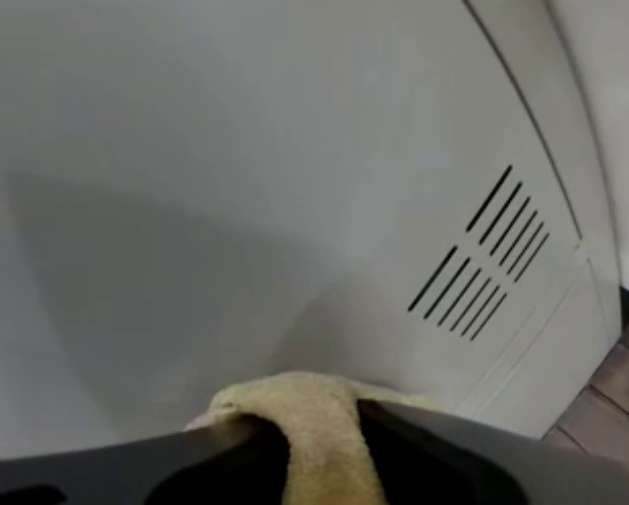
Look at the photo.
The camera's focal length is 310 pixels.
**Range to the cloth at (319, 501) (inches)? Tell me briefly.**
The cloth at (319, 501) sits 3.2 in from the camera.

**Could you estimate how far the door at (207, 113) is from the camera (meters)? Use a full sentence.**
The estimated depth of the door at (207, 113) from the camera is 0.059 m.

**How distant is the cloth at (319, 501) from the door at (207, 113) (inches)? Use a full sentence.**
In the real scene, the door at (207, 113) and the cloth at (319, 501) are separated by 4.4 in, point to point.

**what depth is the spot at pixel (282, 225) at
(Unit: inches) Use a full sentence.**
The estimated depth of the spot at pixel (282, 225) from the camera is 3.0 in.

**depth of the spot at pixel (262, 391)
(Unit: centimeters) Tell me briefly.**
The spot at pixel (262, 391) sits 9.2 cm from the camera.

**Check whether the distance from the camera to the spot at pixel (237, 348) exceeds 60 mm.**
yes

